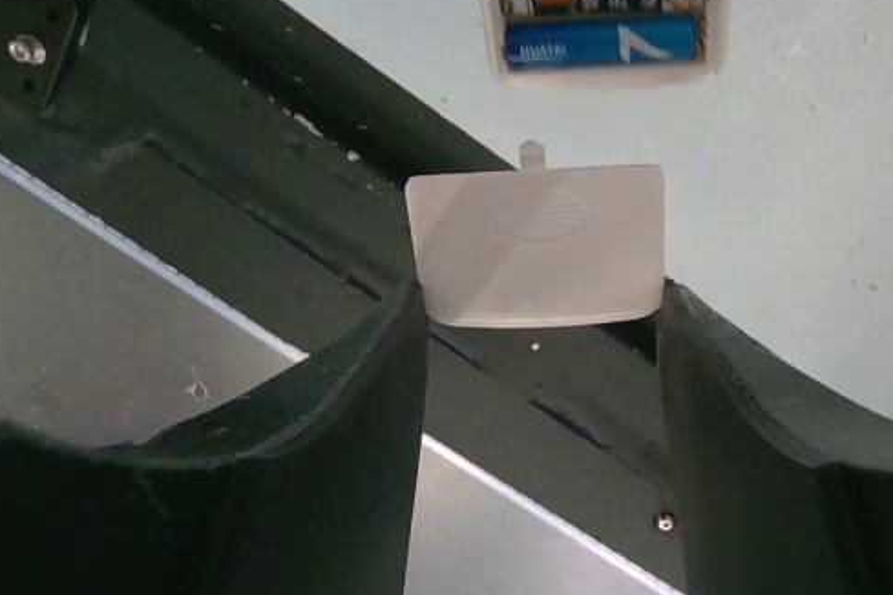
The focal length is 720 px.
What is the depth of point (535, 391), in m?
0.375
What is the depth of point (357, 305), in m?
0.366
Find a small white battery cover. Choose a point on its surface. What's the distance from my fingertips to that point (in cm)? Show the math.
Where the fingertips would meet: at (544, 292), depth ≈ 14.9 cm
Small white battery cover: at (532, 247), depth ≈ 13.7 cm
Ahead = object depth − fingertip depth = 13.7 − 14.9 = -1.2 cm
Right of the fingertips ≈ -0.2 cm
Down from the fingertips ≈ -1.0 cm
Total distance = √(ahead² + right² + down²) = √((-1.2)² + (-0.2)² + (-1.0)²) = 1.6 cm
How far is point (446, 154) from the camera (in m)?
0.342
